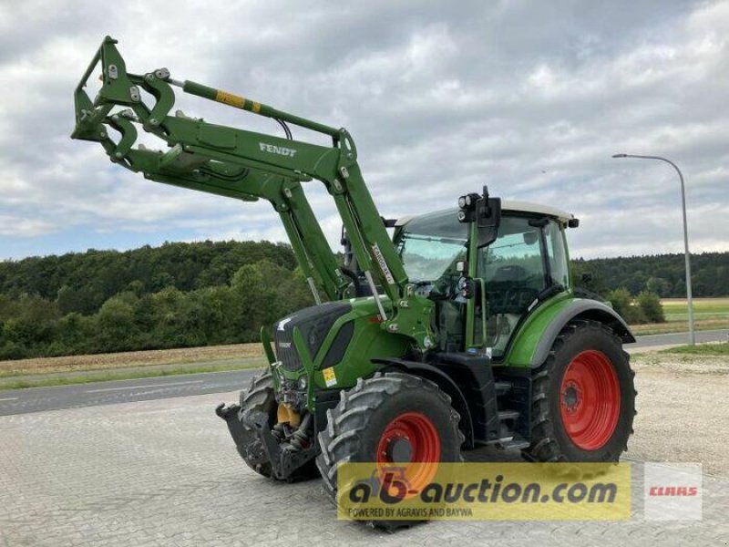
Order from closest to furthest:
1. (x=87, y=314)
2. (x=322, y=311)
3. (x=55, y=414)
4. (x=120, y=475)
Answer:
(x=322, y=311) < (x=120, y=475) < (x=55, y=414) < (x=87, y=314)

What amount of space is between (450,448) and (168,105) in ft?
11.0

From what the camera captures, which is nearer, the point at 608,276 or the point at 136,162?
the point at 136,162

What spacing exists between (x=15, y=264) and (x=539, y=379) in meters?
55.0

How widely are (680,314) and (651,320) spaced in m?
11.6

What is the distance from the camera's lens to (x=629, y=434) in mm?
6359

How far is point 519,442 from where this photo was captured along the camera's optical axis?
18.1 ft

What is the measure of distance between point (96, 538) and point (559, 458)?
388cm

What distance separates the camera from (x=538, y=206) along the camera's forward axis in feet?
21.3

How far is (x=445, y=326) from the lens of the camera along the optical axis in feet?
19.0

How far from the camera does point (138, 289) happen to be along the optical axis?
4962 centimetres

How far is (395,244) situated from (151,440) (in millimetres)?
4670

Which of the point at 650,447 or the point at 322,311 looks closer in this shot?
the point at 322,311

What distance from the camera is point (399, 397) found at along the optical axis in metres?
4.66

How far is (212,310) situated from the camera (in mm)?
43656

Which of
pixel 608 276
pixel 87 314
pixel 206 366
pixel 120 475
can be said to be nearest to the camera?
pixel 120 475

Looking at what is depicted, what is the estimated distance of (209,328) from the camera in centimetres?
4372

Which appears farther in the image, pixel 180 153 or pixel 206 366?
pixel 206 366

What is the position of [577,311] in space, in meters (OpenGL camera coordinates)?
(2.05, -0.36, -6.09)

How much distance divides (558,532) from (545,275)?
9.03 feet

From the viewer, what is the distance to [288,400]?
211 inches

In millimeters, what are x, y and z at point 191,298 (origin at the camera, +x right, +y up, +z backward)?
(-12053, -1749, -44188)

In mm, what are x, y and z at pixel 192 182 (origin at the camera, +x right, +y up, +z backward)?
(-1490, 787, -5492)
